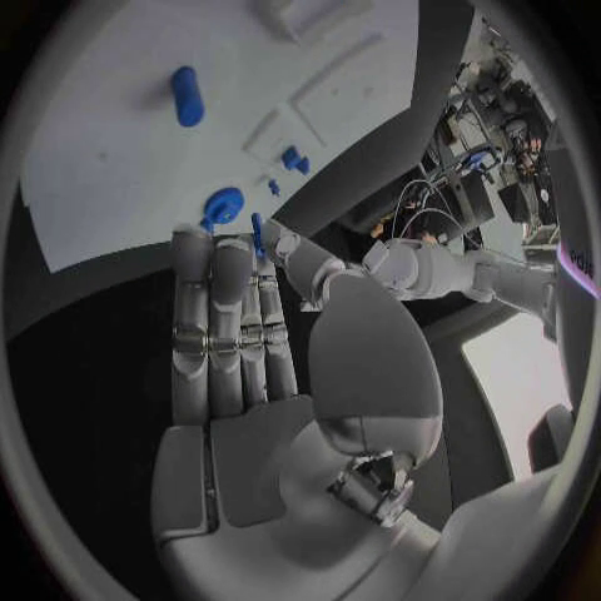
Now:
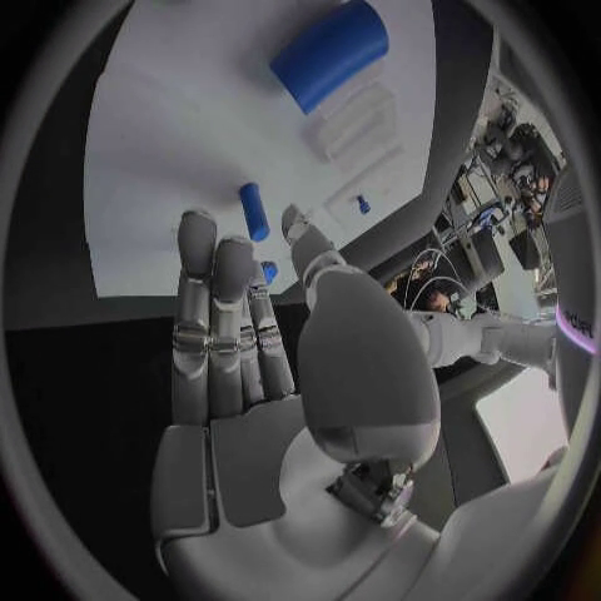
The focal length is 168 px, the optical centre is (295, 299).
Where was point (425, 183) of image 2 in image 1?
[413, 95]
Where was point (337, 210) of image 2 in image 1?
[308, 112]
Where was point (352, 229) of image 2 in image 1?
[330, 143]
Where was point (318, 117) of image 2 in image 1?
out of view
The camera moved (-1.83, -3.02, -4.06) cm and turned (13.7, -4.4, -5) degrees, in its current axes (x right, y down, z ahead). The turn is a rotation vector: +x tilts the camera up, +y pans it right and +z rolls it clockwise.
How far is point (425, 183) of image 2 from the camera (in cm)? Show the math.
Same point in image 1: (413, 95)
Lens distortion: too large to triangulate
Depth ≈ 22.8 cm
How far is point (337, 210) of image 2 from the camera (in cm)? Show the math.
Same point in image 1: (308, 112)
Lens distortion: too large to triangulate
Depth ≈ 22.1 cm
